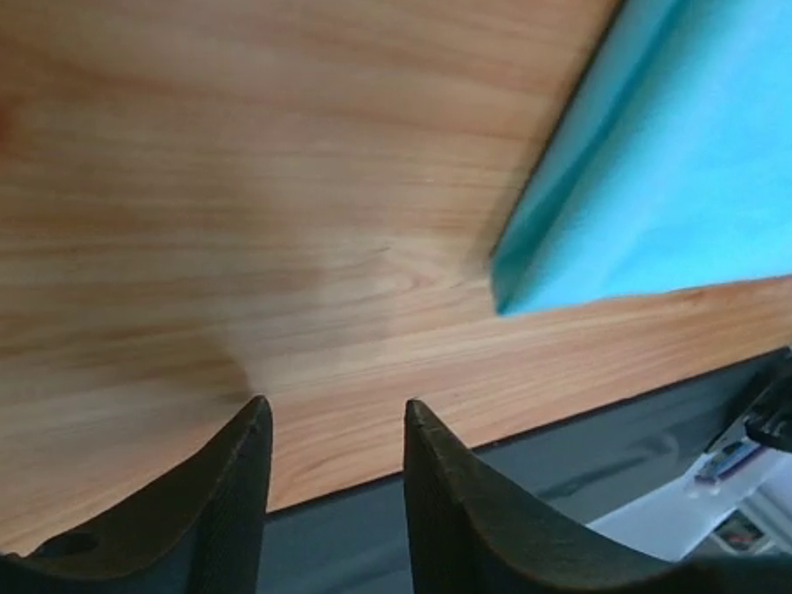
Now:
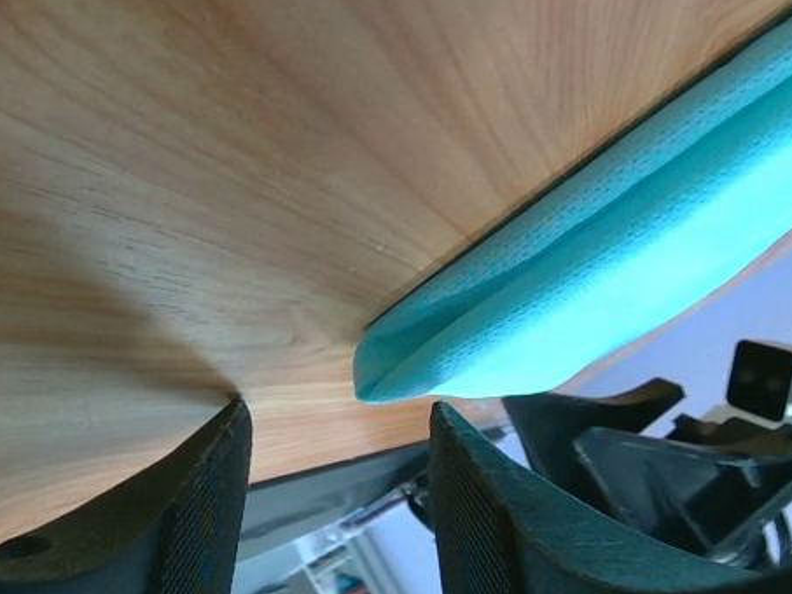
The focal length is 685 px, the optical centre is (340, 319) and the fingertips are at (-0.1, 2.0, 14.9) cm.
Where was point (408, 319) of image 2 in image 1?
[520, 232]
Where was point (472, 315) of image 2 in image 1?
[568, 205]
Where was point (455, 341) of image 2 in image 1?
[558, 235]
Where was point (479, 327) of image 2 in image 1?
[573, 214]
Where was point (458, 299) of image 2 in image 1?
[553, 197]
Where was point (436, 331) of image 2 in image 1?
[544, 233]
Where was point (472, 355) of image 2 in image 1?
[577, 243]
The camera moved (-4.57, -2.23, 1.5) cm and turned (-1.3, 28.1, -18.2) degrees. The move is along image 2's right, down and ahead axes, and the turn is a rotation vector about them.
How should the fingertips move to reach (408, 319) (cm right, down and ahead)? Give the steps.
In image 1: (520, 232)
Lens distortion: small
Without the rotation = (520, 232) rotated by (1.3, -28.1, 18.2) degrees = (204, 224)
Parallax in x = 204 − 408 = -204 px
Pixels from centre = 204 − 340 = -136 px
Depth = (focal length × move right − pixels from centre × move ahead) ÷ parallax = (685 × (-4.57) − (-136) × 1.5) ÷ (-204) = (-3130.45 − (-204)) ÷ (-204) = -2926.45 ÷ (-204) = 14.3 cm
Right of the camera = (x − centre x) × depth ÷ focal length = (408 − 340) × 14.3 ÷ 685 = 1.4 cm
Down from the camera = (y − centre y) × depth ÷ focal length = (319 − 319) × 14.3 ÷ 685 = 0.0 cm
From the fingertips = (right, down, depth) − fingertips = (1.4, 0.0, 14.3) − (-0.1, 2.0, 14.9) = (1.5, -2.0, -0.6) cm
Would the fingertips close on that exact spot? maybe
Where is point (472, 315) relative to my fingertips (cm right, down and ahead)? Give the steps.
In image 1: (568, 205)
Lens distortion: small
Without the rotation = (568, 205) rotated by (1.3, -28.1, 18.2) degrees = (254, 216)
Parallax in x = 254 − 472 = -218 px
Pixels from centre = 254 − 340 = -86 px
Depth = (focal length × move right − pixels from centre × move ahead) ÷ parallax = (685 × (-4.57) − (-86) × 1.5) ÷ (-218) = (-3130.45 − (-129)) ÷ (-218) = -3001.45 ÷ (-218) = 13.8 cm
Right of the camera = (x − centre x) × depth ÷ focal length = (472 − 340) × 13.8 ÷ 685 = 2.7 cm
Down from the camera = (y − centre y) × depth ÷ focal length = (315 − 319) × 13.8 ÷ 685 = -0.1 cm
From the fingertips = (right, down, depth) − fingertips = (2.7, -0.1, 13.8) − (-0.1, 2.0, 14.9) = (2.8, -2.1, -1.1) cm
Would the fingertips close on that exact spot? no
